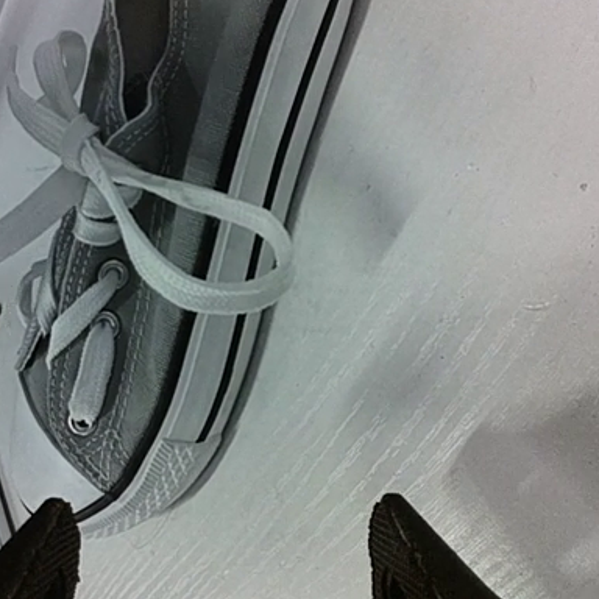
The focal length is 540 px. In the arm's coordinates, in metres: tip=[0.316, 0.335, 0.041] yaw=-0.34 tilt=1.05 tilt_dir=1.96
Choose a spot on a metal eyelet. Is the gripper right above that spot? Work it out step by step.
Metal eyelet: pixel (113, 265)
Spot straight below the gripper: (370, 483)
Gap right in the image ≈ -0.064 m
Gap up in the image ≈ 0.060 m
Image right, in the arm's axes = (cos(yaw), sin(yaw)) = (cos(-0.34), sin(-0.34)) = (0.943, -0.333)
Image up, in the arm's axes = (-sin(yaw), cos(yaw)) = (0.333, 0.943)
Move = gap right × image right + gap up × image up = -0.064 × (0.943, -0.333) + 0.060 × (0.333, 0.943) = (-0.040, 0.078) m
New position = tip + move = (0.316, 0.335) + (-0.040, 0.078) = (0.276, 0.413) m
Length of the move = √((-0.040)² + 0.078²) = 0.088 m
Lined up (within 0.02 m)? 0.088 ≥ 0.02, so no
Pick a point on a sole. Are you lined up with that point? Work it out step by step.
Sole: pixel (303, 47)
Spot straight below the gripper: (370, 483)
Gap right in the image ≈ 0.001 m
Gap up in the image ≈ 0.112 m
Image right, in the arm's axes = (cos(yaw), sin(yaw)) = (cos(-0.34), sin(-0.34)) = (0.943, -0.333)
Image up, in the arm's axes = (-sin(yaw), cos(yaw)) = (0.333, 0.943)
Move = gap right × image right + gap up × image up = 0.001 × (0.943, -0.333) + 0.112 × (0.333, 0.943) = (0.038, 0.105) m
New position = tip + move = (0.316, 0.335) + (0.038, 0.105) = (0.354, 0.440) m
Length of the move = √(0.038² + 0.105²) = 0.112 m
Lined up (within 0.02 m)? 0.112 ≥ 0.02, so no
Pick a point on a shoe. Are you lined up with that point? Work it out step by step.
Shoe: pixel (181, 141)
Spot straight below the gripper: (370, 483)
Gap right in the image ≈ -0.031 m
Gap up in the image ≈ 0.090 m
Image right, in the arm's axes = (cos(yaw), sin(yaw)) = (cos(-0.34), sin(-0.34)) = (0.943, -0.333)
Image up, in the arm's axes = (-sin(yaw), cos(yaw)) = (0.333, 0.943)
Move = gap right × image right + gap up × image up = -0.031 × (0.943, -0.333) + 0.090 × (0.333, 0.943) = (0.001, 0.095) m
New position = tip + move = (0.316, 0.335) + (0.001, 0.095) = (0.317, 0.430) m
Length of the move = √(0.001² + 0.095²) = 0.095 m
Lined up (within 0.02 m)? 0.095 ≥ 0.02, so no
